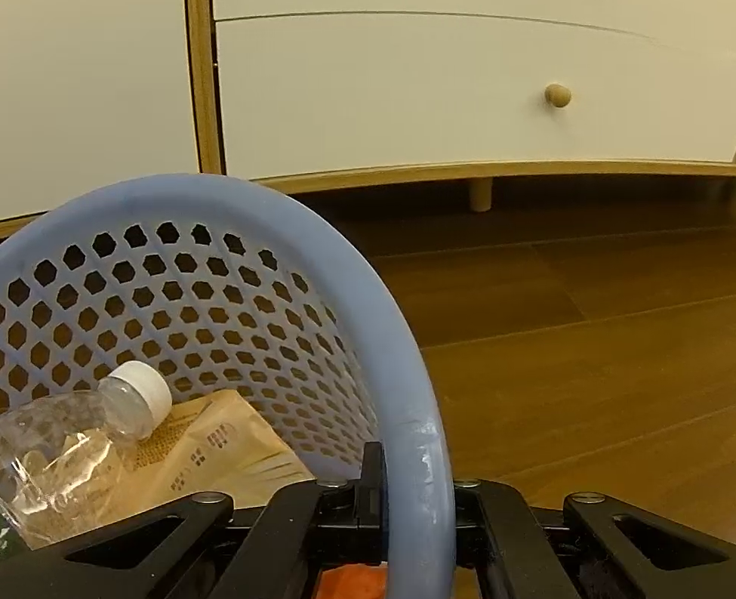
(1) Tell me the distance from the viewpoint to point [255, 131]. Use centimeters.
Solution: ~42 cm.
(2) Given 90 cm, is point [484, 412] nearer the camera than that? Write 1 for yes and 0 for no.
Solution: 1
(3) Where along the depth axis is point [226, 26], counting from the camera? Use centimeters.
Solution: ~36 cm.
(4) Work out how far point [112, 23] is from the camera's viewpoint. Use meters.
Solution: ~0.33 m.
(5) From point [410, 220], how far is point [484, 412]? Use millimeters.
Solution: ~283 mm.
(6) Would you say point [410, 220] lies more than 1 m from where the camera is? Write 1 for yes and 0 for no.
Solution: 0
